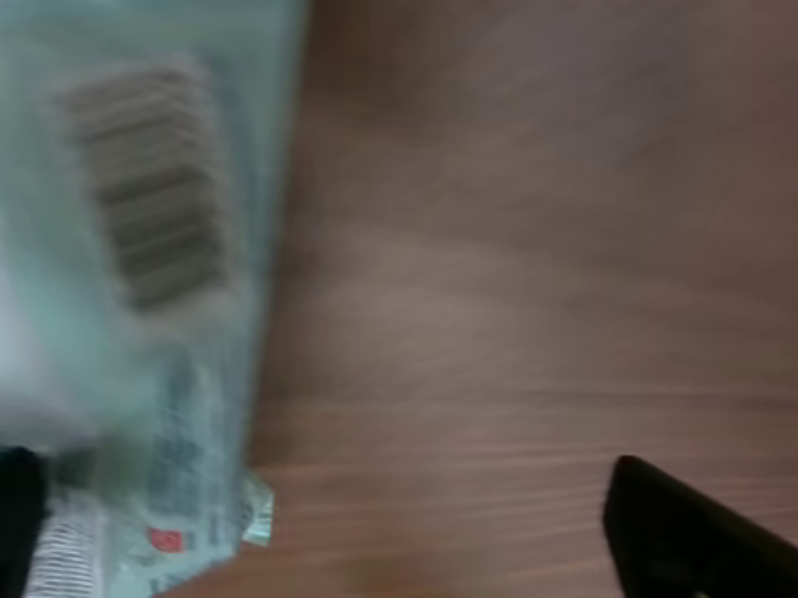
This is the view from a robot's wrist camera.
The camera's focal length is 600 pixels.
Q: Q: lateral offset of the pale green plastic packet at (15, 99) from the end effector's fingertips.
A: 4.1 cm left.
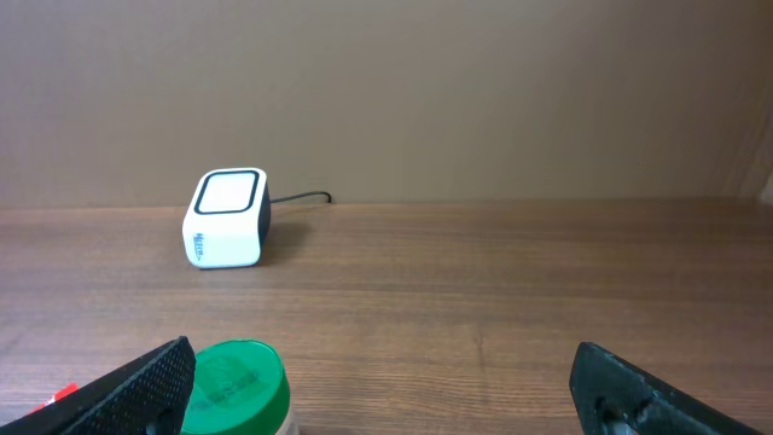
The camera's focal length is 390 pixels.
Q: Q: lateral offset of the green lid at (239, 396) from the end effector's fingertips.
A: 7.5 cm left.
